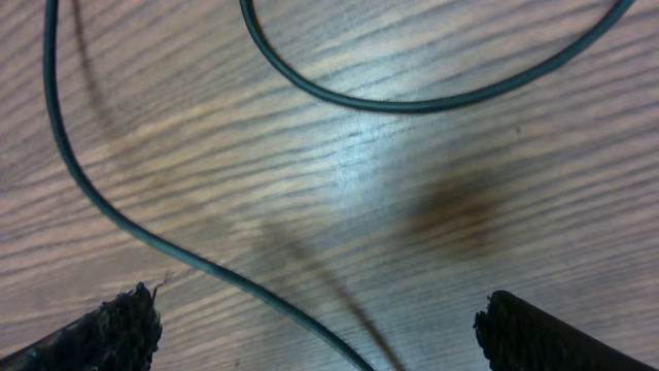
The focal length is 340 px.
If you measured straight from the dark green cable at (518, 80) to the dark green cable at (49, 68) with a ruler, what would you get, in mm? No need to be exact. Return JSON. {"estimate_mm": 196}
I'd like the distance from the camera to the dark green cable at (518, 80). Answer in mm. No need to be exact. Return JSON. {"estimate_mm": 123}
